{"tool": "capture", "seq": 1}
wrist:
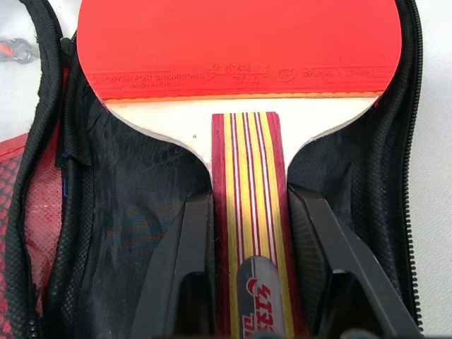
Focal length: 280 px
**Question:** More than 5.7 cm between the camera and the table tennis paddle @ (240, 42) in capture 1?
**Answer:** yes

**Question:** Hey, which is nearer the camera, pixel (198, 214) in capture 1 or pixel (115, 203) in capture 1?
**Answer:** pixel (198, 214) in capture 1

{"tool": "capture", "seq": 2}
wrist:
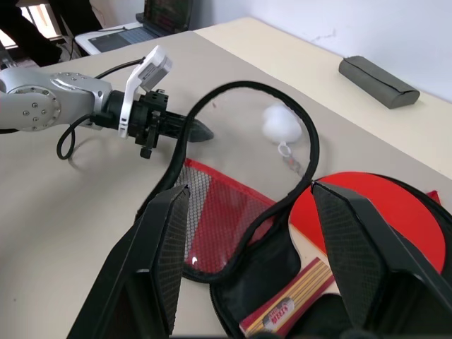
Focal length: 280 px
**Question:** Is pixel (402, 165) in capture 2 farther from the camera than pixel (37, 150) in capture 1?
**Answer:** yes

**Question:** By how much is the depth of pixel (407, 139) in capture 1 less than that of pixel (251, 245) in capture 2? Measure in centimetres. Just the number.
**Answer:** 16.8

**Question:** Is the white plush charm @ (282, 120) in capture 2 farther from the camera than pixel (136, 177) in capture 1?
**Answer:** yes

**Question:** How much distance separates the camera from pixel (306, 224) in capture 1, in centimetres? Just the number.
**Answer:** 7.0

